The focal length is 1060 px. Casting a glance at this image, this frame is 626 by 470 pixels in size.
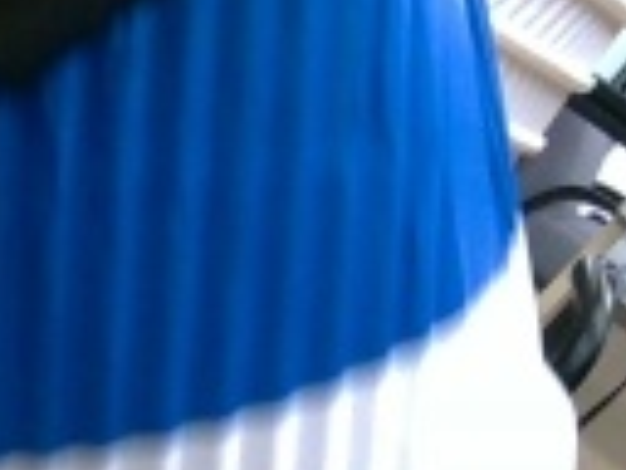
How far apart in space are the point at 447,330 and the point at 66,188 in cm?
2.4

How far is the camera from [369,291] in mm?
58

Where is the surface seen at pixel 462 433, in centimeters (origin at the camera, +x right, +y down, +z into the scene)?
(0.8, 1.2, 6.5)

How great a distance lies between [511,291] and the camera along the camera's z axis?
2.73 inches

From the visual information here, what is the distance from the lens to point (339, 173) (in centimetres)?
5.6

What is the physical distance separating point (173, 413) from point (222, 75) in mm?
18

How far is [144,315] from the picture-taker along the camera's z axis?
0.054 meters

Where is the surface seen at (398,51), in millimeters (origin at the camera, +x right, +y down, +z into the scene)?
(4, -9, 56)

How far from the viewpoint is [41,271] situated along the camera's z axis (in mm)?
52

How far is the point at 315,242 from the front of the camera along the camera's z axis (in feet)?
0.183

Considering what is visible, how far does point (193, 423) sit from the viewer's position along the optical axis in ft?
0.184

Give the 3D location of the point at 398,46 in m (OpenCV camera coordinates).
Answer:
(0.004, -0.009, 0.056)

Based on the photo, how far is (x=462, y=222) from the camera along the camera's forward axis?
0.063 m

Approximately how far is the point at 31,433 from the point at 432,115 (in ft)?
0.087

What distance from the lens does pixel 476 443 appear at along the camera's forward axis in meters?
0.066

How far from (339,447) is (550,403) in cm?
2.1
